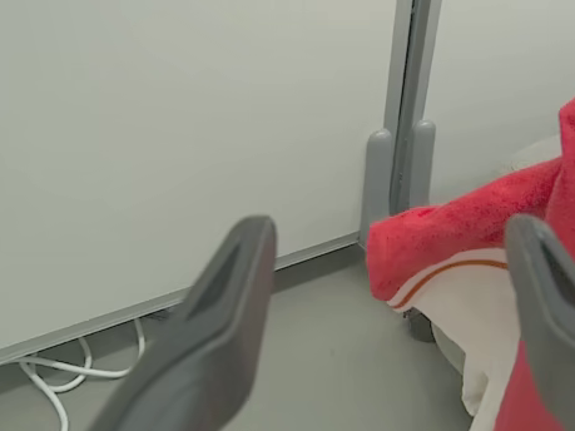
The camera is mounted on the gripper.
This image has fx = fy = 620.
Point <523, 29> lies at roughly 0.848 m from the camera.
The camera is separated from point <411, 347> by 0.819 m.
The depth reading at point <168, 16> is 0.625 m.
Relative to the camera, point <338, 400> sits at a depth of 0.749 m.
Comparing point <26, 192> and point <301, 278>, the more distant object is point <301, 278>.
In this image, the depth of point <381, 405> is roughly 0.739 m.
